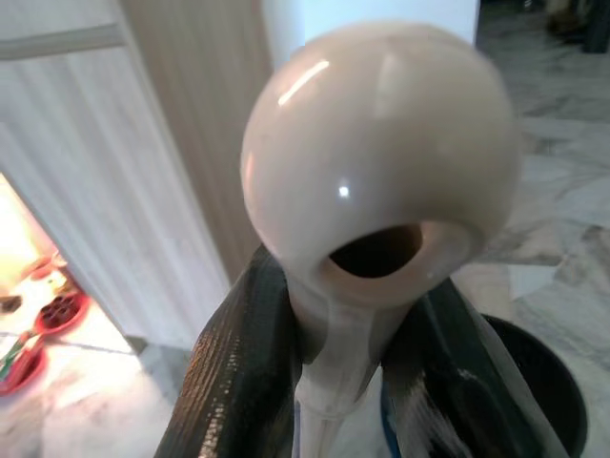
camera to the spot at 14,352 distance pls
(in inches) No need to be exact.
Roughly 41 inches from the viewpoint.

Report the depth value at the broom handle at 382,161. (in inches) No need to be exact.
Approximately 2 inches.

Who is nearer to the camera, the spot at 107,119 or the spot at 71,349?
The spot at 107,119 is closest.

